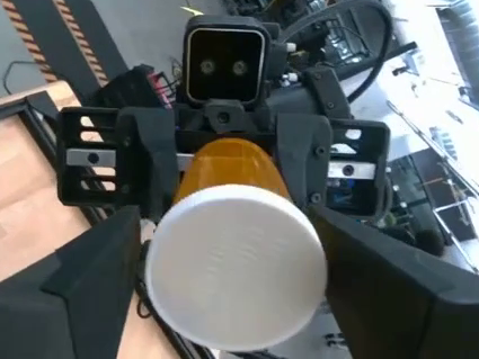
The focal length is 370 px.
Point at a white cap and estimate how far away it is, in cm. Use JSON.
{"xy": [238, 263], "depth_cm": 8.4}
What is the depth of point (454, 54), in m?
4.037
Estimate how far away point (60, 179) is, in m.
0.206
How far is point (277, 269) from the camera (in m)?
0.084
